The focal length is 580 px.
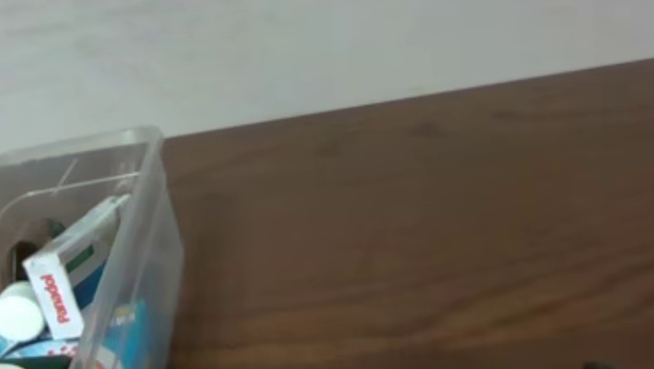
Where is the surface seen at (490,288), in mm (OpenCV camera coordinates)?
(98, 63, 355)

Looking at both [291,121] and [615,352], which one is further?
[291,121]

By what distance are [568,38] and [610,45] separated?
0.145ft

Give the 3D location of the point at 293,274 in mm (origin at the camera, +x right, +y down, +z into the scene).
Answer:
(-24, 62, 394)

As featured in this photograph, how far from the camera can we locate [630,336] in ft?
1.015

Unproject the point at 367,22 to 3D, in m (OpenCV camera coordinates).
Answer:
(0.038, -0.154, 0.555)

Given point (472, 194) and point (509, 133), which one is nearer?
point (472, 194)

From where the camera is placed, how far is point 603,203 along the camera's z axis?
411 mm

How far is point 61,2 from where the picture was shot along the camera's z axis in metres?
0.534

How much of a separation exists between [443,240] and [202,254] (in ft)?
0.577

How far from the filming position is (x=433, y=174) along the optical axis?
18.80 inches

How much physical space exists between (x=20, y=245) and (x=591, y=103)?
19.23 inches

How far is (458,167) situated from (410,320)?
0.589ft

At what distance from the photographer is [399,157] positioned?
512mm

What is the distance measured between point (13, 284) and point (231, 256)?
0.493ft

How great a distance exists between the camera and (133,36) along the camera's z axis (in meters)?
0.553

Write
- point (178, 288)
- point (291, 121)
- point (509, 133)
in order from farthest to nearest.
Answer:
point (291, 121) → point (509, 133) → point (178, 288)

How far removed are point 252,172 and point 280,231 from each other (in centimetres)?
10.3

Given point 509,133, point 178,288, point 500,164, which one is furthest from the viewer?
point 509,133

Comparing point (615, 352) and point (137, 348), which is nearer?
point (137, 348)

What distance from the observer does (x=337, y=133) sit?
570mm

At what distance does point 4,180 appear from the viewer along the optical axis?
0.381 meters

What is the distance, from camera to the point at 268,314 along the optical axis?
0.362 metres
